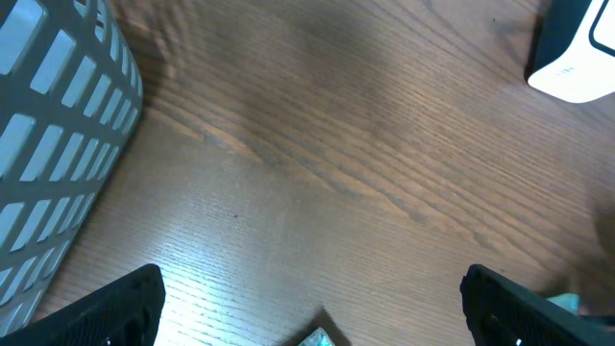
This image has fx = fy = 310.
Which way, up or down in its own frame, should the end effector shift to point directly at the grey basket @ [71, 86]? Up.
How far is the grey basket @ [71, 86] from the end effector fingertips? 13.0 cm.
